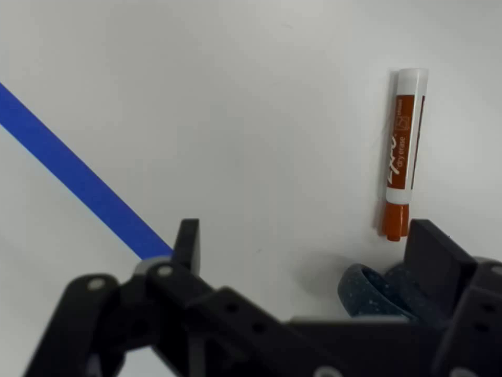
How much does the marker at (411, 84) measure along its longest side?
Options: 0.226 m | 0.124 m
Answer:
0.124 m
How wide is the marker at (411, 84), so I know how far to open the claw?
Options: 0.019 m | 0.091 m | 0.196 m | 0.042 m
Answer:
0.019 m
